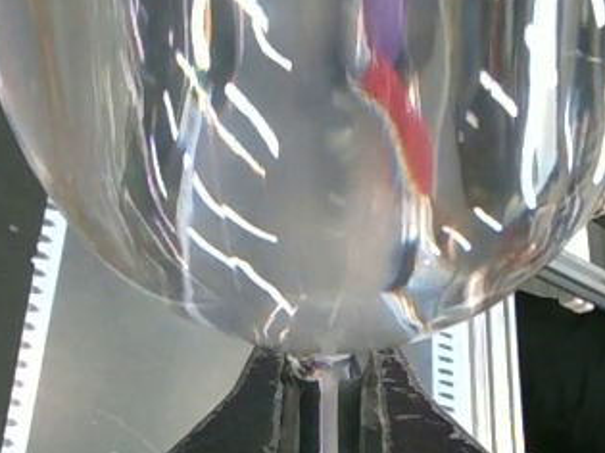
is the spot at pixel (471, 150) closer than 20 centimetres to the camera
yes
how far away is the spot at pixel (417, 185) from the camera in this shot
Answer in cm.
The camera is 8.6 centimetres from the spot at pixel (417, 185).
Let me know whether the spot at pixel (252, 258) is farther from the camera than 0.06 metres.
yes
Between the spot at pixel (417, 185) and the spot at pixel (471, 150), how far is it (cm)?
About 0.7 centimetres, straight-line.
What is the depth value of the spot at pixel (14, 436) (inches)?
The spot at pixel (14, 436) sits about 18.0 inches away.
